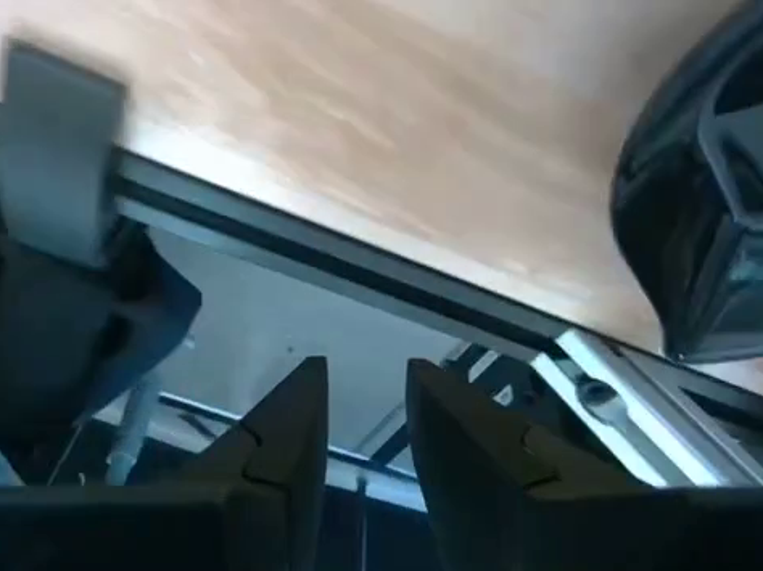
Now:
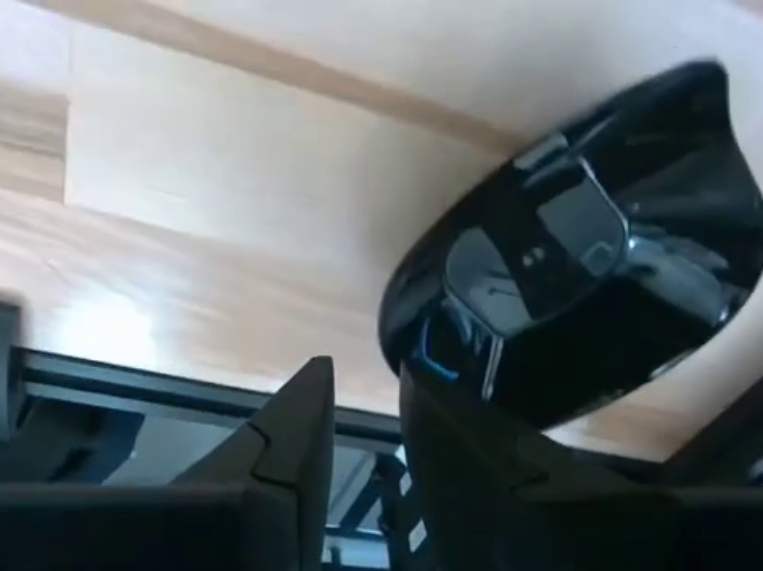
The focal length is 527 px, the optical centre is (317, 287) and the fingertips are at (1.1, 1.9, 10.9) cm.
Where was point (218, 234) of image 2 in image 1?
[408, 7]
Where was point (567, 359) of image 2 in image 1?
out of view
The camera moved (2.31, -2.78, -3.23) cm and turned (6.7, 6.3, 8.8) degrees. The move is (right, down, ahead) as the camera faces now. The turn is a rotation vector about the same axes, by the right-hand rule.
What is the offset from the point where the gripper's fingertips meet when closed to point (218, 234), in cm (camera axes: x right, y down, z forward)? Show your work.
Match in image 1: (408, 7)
Lens distortion: small
With the camera's turn undone = (408, 7) rotated by (-6.7, -6.3, -8.8) degrees = (310, 78)
Disparity in y = 78 - 234 = -156 px
Pixels from centre = 78 - 287 = -209 px
Depth = (focal length * move down - pixels from centre * move ahead) / disparity = (527 * (-2.78) - (-209) * (-3.23)) / (-156) = (-1465.06 - 675.07) / (-156) = -2140.13 / (-156) = 13.7 cm
Right of the camera = (x - centre x) * depth / focal length = (218 - 317) * 13.7 / 527 = -2.6 cm
Down from the camera = (y - centre y) * depth / focal length = (234 - 287) * 13.7 / 527 = -1.4 cm
Offset = (right, down, depth) - fingertips = (-2.6, -1.4, 13.7) - (1.1, 1.9, 10.9) = (-3.7, -3.3, 2.8) cm
If I closed now, would that point be between the fingertips? no
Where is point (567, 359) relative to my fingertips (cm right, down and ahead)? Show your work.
Match in image 1: out of view, so can't triangulate
Depth: about 12.5 cm
Right of the camera = (x - centre x) * depth / focal length = (567 - 317) * 12.5 / 527 = 5.9 cm
Down from the camera = (y - centre y) * depth / focal length = (359 - 287) * 12.5 / 527 = 1.7 cm
Offset = (right, down, depth) - fingertips = (5.9, 1.7, 12.5) - (1.1, 1.9, 10.9) = (4.8, -0.2, 1.6) cm
If I closed now, would that point be between the fingertips? no
